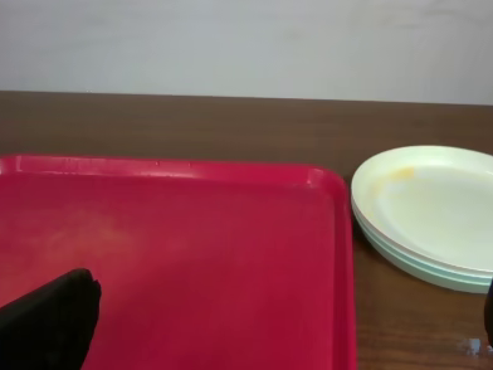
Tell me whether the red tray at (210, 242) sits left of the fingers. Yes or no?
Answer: Yes.
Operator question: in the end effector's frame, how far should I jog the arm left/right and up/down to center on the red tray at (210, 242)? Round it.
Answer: Left 7 cm, then down 16 cm.
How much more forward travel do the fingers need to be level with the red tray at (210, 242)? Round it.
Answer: Approx. 21 cm.
